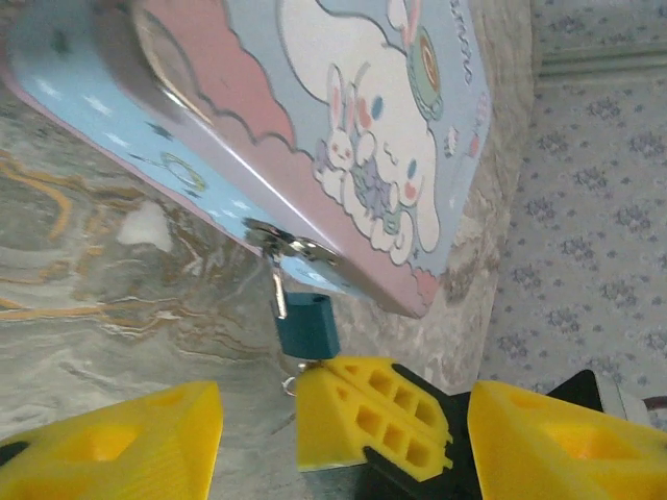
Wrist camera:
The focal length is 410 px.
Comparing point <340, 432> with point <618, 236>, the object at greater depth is point <618, 236>.
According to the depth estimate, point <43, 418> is 0.134 m from the camera.
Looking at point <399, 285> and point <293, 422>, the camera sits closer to point <399, 285>.
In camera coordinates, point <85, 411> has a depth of 0.146 m.
